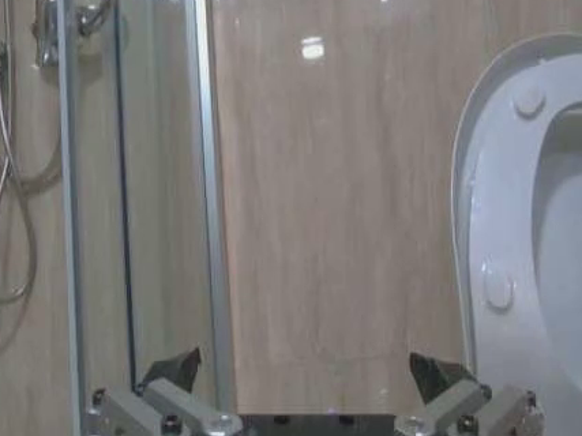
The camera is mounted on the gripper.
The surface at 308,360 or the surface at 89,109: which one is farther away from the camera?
From the camera's viewpoint, the farther of the surface at 308,360 and the surface at 89,109 is the surface at 308,360.
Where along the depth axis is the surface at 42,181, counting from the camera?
The depth of the surface at 42,181 is 95.6cm.
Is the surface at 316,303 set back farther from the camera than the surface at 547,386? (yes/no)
Yes
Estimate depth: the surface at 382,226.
The surface at 382,226 has a depth from the camera of 91.4cm.
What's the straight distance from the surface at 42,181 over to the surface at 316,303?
Straight-line distance, the surface at 42,181 to the surface at 316,303: 62.6cm.
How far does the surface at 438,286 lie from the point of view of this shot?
The image puts the surface at 438,286 at a depth of 89.3cm.
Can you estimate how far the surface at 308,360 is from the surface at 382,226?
The Euclidean distance from the surface at 382,226 to the surface at 308,360 measures 25.5cm.
